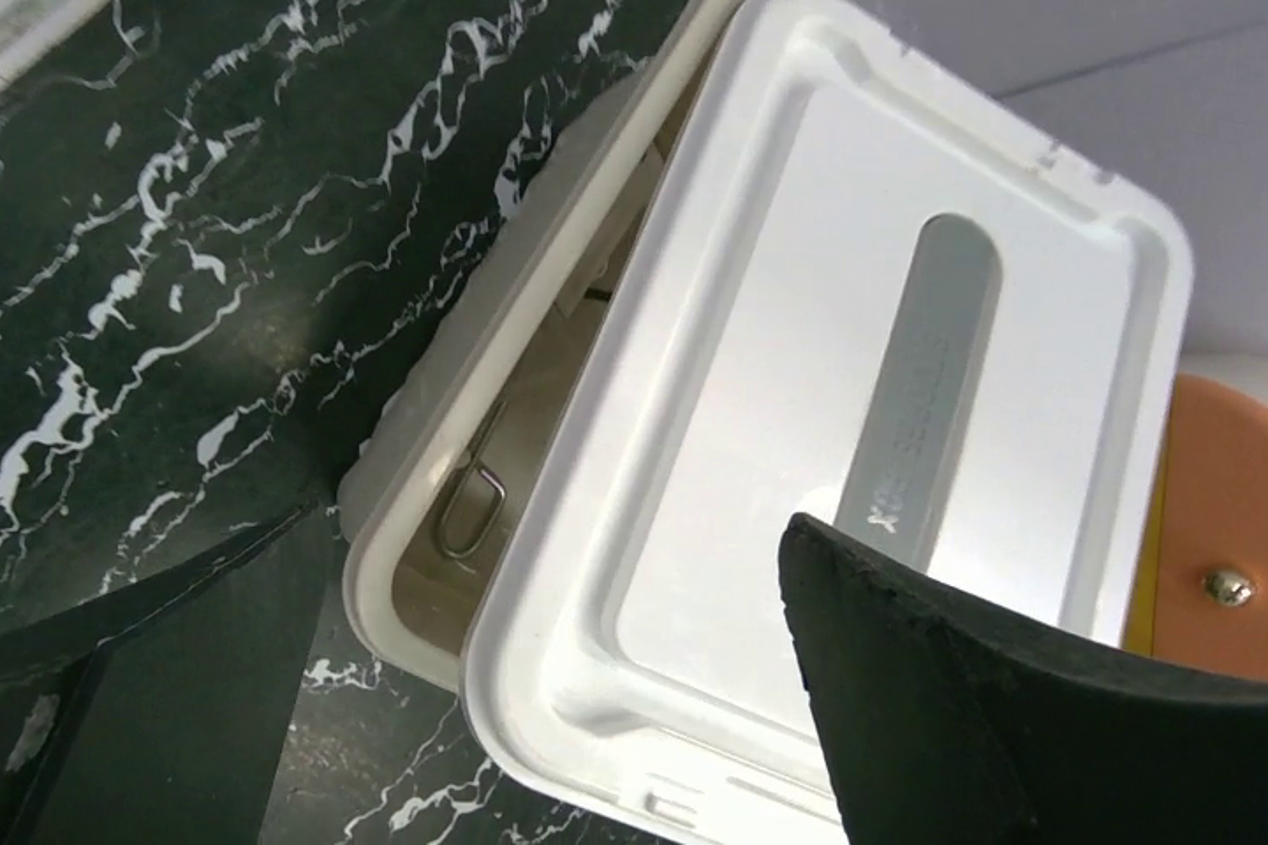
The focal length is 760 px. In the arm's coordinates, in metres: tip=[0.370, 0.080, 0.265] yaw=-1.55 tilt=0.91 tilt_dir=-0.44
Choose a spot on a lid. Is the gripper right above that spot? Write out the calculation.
Lid: at (865, 388)
Where the gripper would land: (299, 427)
Offset right in the image ≈ 0.142 m
Offset up in the image ≈ 0.023 m
Image right, in the arm's axes = (cos(yaw), sin(yaw)) = (cos(-1.55), sin(-1.55)) = (0.021, -1.000)
Image up, in the arm's axes = (-sin(yaw), cos(yaw)) = (1.000, 0.021)
Move = offset right × image right + offset up × image up = 0.142 × (0.021, -1.000) + 0.023 × (1.000, 0.021) = (0.026, -0.142) m
Target = tip + move = (0.370, 0.080) + (0.026, -0.142) = (0.396, -0.062) m
Distance to move = √(0.026² + (-0.142)²) = 0.144 m
Lined up (within 0.02 m)? 0.144 ≥ 0.02, so no
